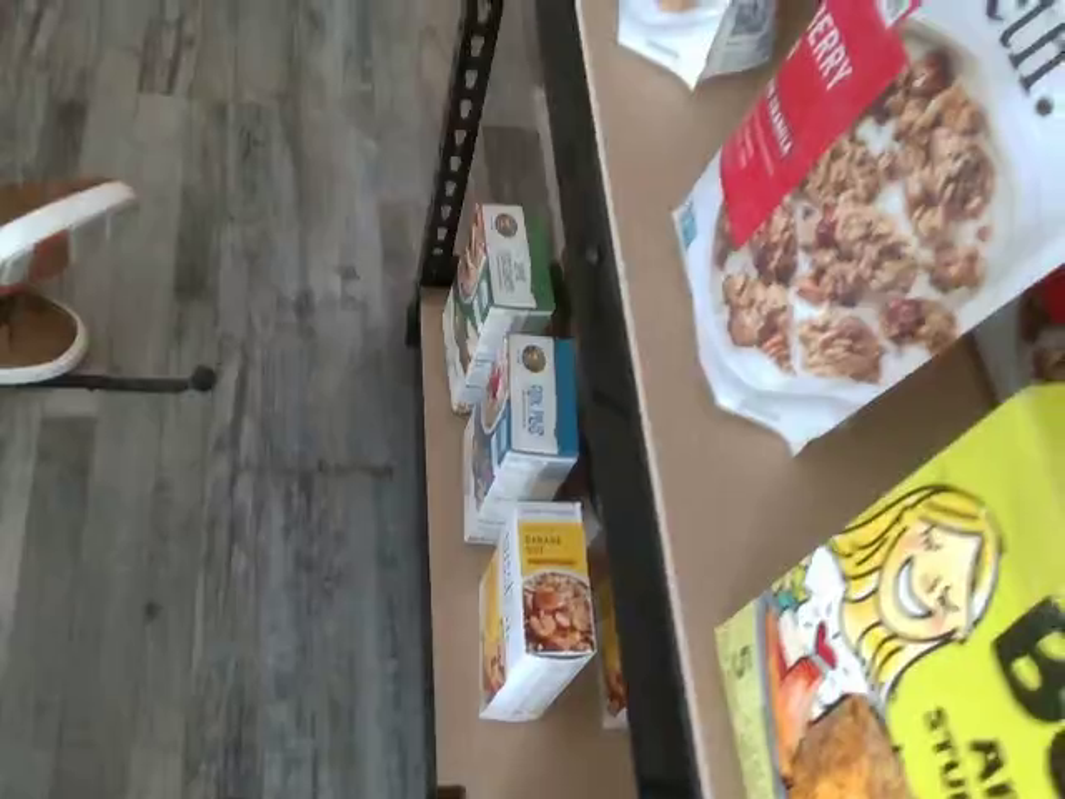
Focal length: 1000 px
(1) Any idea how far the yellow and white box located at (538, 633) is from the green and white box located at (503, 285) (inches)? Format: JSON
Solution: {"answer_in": 13.1}
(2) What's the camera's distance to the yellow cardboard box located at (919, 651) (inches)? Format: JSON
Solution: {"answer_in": 9.0}
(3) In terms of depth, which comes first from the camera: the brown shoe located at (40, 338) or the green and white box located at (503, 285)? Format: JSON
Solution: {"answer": "green and white box"}
